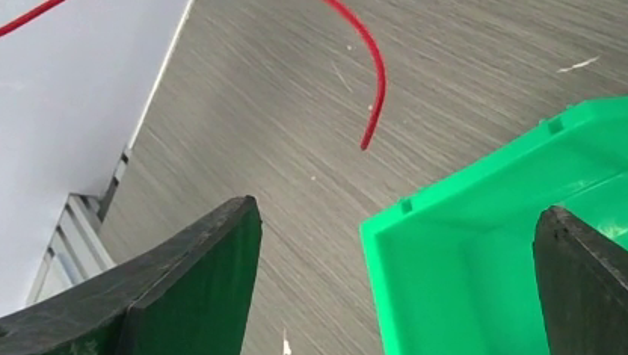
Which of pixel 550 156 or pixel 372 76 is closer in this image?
pixel 550 156

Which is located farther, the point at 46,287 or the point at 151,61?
the point at 46,287

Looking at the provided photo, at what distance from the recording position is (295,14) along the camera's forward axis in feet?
1.805

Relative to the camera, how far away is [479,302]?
1.224 ft

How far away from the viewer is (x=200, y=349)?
0.116 meters

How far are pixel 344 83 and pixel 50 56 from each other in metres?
0.384

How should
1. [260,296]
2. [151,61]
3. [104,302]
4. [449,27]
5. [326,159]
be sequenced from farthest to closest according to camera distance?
[151,61]
[260,296]
[326,159]
[449,27]
[104,302]

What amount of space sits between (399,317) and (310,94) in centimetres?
23.9

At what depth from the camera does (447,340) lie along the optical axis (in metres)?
0.345

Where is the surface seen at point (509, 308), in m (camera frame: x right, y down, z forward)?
(0.111, 0.074, 0.361)

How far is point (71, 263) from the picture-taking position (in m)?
0.786

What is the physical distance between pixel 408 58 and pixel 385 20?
0.133 ft

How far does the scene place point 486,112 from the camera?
39.1 cm

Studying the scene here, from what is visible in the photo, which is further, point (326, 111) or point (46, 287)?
point (46, 287)

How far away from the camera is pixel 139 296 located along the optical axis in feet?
0.317

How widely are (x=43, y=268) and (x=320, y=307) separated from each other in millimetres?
491

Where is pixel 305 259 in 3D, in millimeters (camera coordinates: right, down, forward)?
(-4, 60, 497)

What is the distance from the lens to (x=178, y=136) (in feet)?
2.155

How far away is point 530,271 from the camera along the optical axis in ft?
1.158

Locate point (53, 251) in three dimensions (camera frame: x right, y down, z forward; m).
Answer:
(-0.304, 0.086, 0.828)

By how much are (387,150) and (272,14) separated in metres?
0.194

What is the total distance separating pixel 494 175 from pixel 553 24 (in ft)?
0.408

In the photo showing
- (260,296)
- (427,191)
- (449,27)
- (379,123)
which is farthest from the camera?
(260,296)
